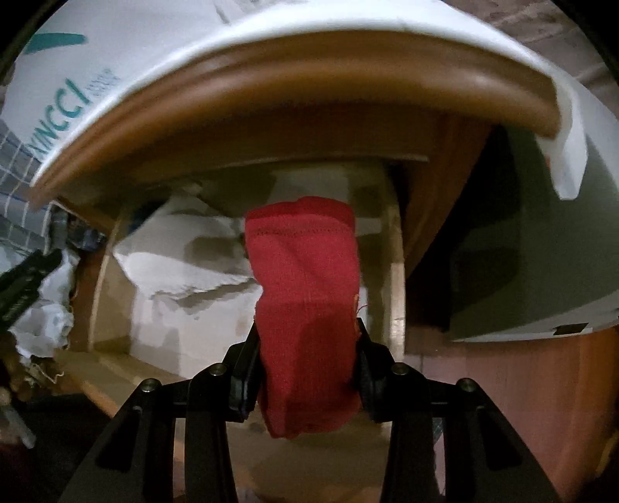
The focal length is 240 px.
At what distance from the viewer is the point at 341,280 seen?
0.105 metres

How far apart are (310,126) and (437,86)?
7.2 cm

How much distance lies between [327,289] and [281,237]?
0.033 m

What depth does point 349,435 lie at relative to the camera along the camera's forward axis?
0.442ft

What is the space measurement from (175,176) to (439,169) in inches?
7.12

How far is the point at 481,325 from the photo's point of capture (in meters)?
0.247

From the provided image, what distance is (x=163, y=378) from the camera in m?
0.214

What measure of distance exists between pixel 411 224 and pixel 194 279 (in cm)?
21.8

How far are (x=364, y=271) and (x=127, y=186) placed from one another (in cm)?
24.6

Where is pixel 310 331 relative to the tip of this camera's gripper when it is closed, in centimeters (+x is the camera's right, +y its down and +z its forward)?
(0.0, -0.9, -3.5)

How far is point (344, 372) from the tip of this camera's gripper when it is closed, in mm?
43

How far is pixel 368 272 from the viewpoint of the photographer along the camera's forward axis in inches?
9.52

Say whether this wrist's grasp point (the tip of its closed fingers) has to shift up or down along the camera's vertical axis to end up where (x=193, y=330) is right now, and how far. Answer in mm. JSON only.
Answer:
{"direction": "down", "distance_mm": 45}

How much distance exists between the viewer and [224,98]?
0.063 meters

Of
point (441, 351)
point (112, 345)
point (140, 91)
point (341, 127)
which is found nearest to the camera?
point (140, 91)

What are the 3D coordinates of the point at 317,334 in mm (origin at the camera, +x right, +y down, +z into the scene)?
(3, 29, 94)

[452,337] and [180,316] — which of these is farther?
[452,337]

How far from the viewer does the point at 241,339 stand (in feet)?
0.797

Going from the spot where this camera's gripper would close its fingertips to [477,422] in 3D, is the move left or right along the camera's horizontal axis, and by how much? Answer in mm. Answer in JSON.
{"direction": "right", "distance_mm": 50}

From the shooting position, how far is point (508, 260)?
0.196 m

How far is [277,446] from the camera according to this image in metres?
0.136

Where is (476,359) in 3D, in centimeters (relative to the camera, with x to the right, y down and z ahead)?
(36.9, 21.1, 39.9)

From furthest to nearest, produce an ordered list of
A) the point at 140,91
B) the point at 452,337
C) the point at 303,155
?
the point at 452,337
the point at 303,155
the point at 140,91

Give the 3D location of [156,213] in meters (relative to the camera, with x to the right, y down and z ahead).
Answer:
(-0.199, -0.066, 0.261)

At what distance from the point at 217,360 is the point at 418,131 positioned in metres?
0.276

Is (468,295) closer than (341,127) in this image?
No

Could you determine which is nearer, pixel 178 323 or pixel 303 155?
pixel 303 155
